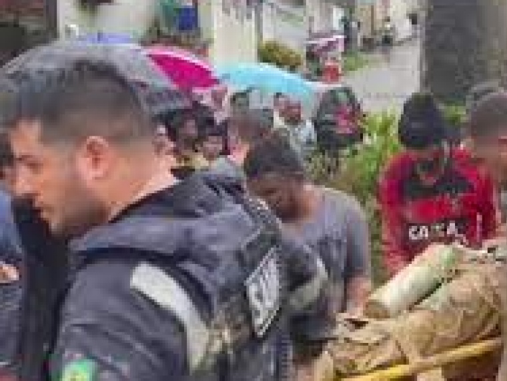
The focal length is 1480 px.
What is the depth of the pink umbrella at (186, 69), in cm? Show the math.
Edge pixels: (144, 49), (218, 83)
True span ≈ 31.3 cm
Span in pixels = sqrt((218 - 144)^2 + (83 - 49)^2) = 81 px
Distance = focal length * true span / span in pixels = 1480 * 31.3 / 81 = 571.9 cm
